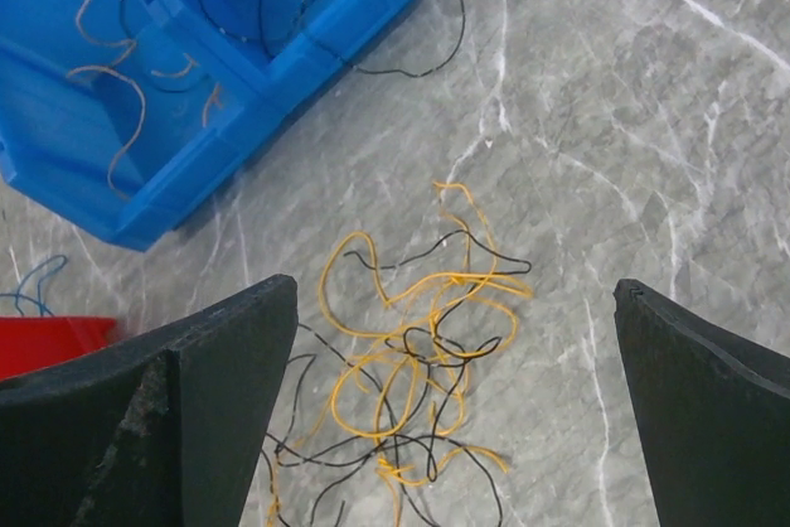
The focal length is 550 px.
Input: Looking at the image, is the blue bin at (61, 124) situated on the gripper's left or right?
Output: Left
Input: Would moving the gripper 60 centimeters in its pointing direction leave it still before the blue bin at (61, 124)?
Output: No
